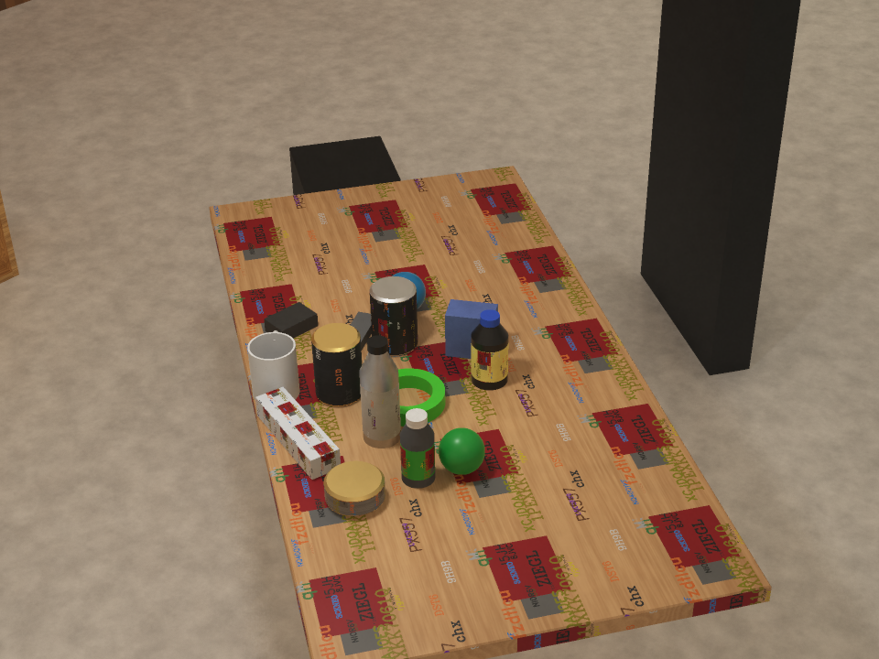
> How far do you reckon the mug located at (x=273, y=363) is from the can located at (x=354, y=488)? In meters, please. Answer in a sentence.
As the crow flies, the mug located at (x=273, y=363) to the can located at (x=354, y=488) is 0.27 m.
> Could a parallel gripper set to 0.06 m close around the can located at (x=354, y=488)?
No.
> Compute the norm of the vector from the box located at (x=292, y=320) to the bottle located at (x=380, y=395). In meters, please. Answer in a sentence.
A straight line from the box located at (x=292, y=320) to the bottle located at (x=380, y=395) would be 0.34 m long.
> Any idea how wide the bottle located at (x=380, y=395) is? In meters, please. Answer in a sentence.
The bottle located at (x=380, y=395) has a width of 0.05 m.
